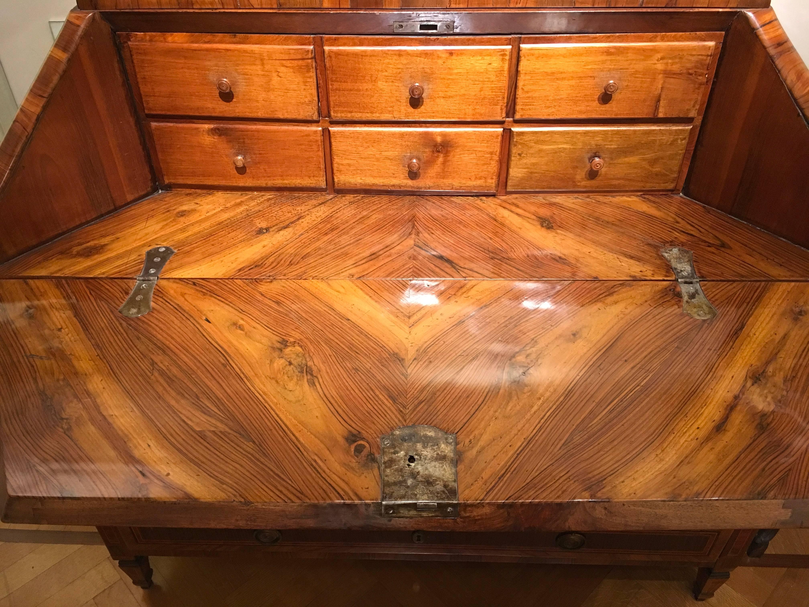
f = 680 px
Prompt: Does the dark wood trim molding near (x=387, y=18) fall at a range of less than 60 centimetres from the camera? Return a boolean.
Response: false

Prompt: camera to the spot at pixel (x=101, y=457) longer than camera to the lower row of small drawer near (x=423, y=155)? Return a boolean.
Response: false

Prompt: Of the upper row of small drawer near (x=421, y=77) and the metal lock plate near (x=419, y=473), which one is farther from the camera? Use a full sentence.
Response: Of the metal lock plate near (x=419, y=473) and the upper row of small drawer near (x=421, y=77), the one sitting further away is the upper row of small drawer.

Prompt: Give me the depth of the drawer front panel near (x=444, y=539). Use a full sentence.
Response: Along the camera's viewing axis, the drawer front panel near (x=444, y=539) is 105.1 centimetres out.

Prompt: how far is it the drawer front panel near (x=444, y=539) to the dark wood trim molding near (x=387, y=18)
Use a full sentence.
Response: Between the drawer front panel near (x=444, y=539) and the dark wood trim molding near (x=387, y=18), the distance is 80.3 centimetres.

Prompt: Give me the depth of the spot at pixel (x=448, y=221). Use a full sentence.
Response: The camera sees the spot at pixel (x=448, y=221) at a depth of 115.1 centimetres.

